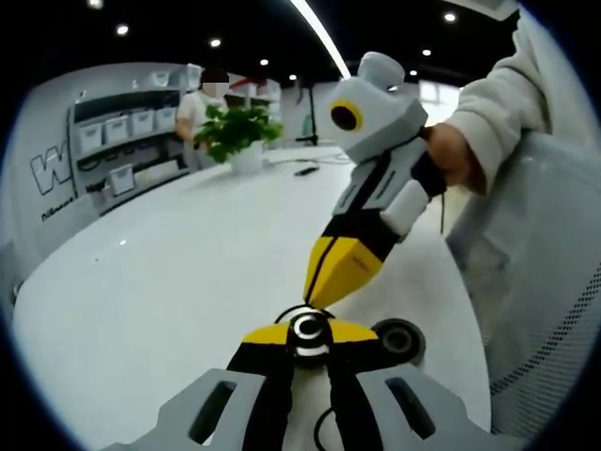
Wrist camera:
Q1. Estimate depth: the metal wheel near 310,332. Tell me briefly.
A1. 4.7 in.

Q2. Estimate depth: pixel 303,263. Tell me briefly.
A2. 8.6 in.

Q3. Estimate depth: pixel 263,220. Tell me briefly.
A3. 12.9 in.

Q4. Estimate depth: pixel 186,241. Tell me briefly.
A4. 11.0 in.

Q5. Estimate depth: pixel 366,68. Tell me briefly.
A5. 4.3 in.

